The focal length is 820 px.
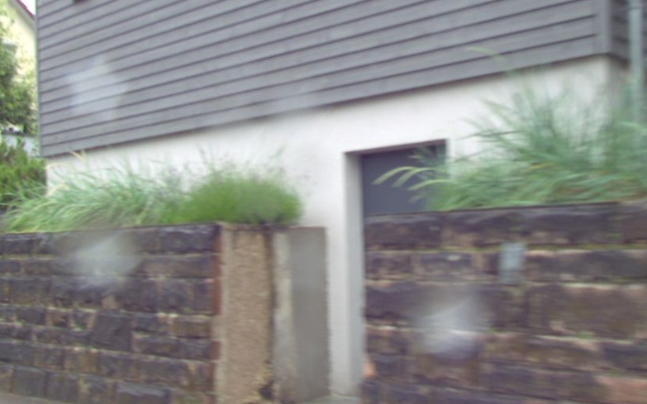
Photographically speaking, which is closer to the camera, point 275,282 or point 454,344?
point 454,344

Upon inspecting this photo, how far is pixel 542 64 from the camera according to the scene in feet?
18.9

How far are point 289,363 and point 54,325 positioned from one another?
218 centimetres

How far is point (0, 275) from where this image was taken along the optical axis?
25.4 ft

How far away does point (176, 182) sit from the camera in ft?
26.7

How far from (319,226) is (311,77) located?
1.24 metres

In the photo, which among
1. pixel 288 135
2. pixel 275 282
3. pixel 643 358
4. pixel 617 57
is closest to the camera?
pixel 643 358

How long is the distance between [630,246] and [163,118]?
5.42 metres

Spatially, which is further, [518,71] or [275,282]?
[275,282]

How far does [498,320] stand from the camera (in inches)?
173

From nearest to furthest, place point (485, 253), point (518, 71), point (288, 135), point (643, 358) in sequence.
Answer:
point (643, 358) → point (485, 253) → point (518, 71) → point (288, 135)

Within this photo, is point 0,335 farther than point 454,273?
Yes

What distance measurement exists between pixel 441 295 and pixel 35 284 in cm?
425

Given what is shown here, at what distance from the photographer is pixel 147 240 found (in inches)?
251

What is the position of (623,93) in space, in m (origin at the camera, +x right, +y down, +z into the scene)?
(1.69, -0.59, 4.73)

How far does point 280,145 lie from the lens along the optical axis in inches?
290

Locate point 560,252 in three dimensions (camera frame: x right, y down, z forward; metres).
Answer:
(1.21, 0.25, 4.25)

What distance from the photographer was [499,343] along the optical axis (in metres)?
4.38

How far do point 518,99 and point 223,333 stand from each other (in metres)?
2.63

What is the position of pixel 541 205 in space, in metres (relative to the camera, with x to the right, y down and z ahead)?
(1.16, 0.02, 4.44)

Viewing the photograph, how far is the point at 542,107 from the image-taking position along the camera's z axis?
5702 mm

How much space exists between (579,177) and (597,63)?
0.70m

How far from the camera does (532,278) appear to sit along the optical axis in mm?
4286
